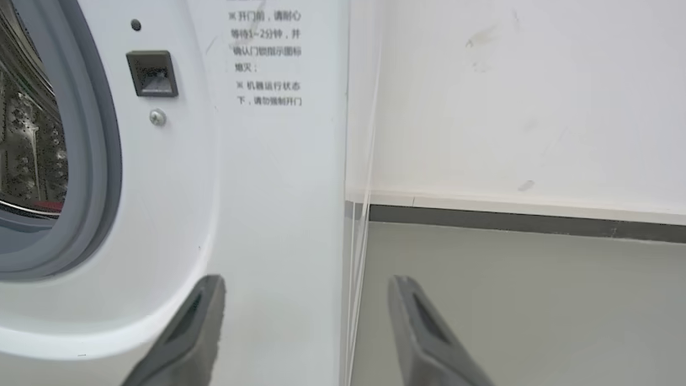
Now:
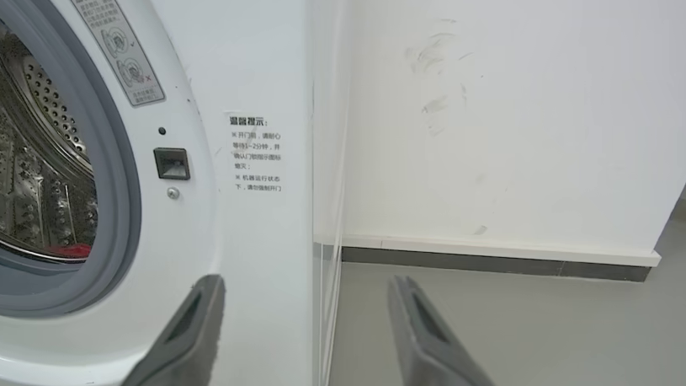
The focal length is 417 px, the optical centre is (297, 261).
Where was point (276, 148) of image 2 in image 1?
[294, 36]
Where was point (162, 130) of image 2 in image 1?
[135, 23]
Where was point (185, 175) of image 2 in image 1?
[171, 91]
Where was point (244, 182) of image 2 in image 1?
[249, 93]
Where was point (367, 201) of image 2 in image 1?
[398, 153]
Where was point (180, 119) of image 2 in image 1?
[159, 4]
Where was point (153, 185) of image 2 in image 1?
[131, 108]
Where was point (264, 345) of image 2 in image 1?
[280, 315]
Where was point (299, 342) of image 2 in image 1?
[323, 313]
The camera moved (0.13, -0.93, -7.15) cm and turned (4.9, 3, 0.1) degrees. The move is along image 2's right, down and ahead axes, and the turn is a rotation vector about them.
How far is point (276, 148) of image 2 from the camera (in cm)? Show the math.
Same point in image 1: (294, 36)
Lens distortion: small
Without the rotation = (294, 36) rotated by (-4.9, -3, -0.1) degrees = (272, 80)
Parallax in y = 80 - 148 = -68 px
Pixels from centre = 80 - 261 = -181 px
Depth = (focal length * move down - pixels from centre * move ahead) / parallax = (417 * (-0.93) - (-181) * (-7.15)) / (-68) = (-387.81 - 1294.15) / (-68) = -1681.96 / (-68) = 24.7 cm
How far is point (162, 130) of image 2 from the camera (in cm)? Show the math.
Same point in image 1: (135, 23)
Lens distortion: small
Without the rotation = (135, 23) rotated by (-4.9, -3, -0.1) degrees = (117, 64)
Parallax in y = 64 - 130 = -66 px
Pixels from centre = 64 - 261 = -197 px
Depth = (focal length * move down - pixels from centre * move ahead) / parallax = (417 * (-0.93) - (-197) * (-7.15)) / (-66) = (-387.81 - 1408.55) / (-66) = -1796.36 / (-66) = 27.2 cm
